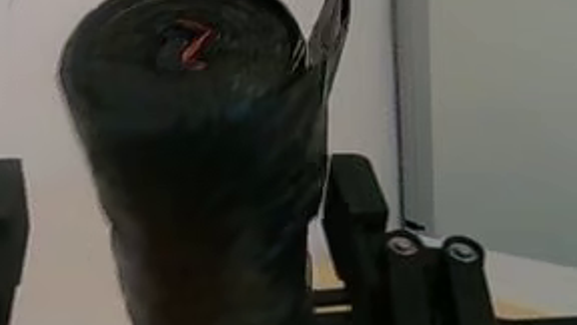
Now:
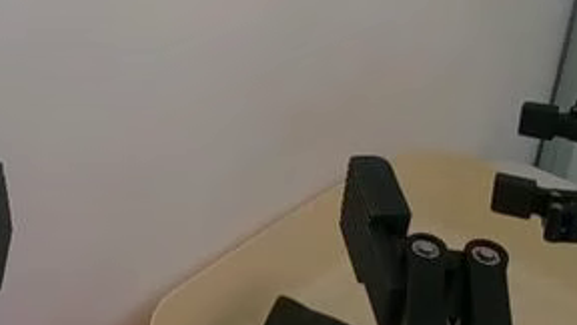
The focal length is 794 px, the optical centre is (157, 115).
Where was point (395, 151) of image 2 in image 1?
hidden
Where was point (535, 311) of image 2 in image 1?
out of view
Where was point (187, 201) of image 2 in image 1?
out of view
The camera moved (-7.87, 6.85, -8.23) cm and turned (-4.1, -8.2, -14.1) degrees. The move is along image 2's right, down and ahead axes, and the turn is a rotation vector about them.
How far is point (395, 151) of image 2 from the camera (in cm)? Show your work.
Match in image 1: hidden, so can't triangulate
Depth by eye ≈ 67.9 cm
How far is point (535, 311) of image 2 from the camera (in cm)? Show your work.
Match in image 1: out of view, so can't triangulate
Depth by eye ≈ 61.3 cm
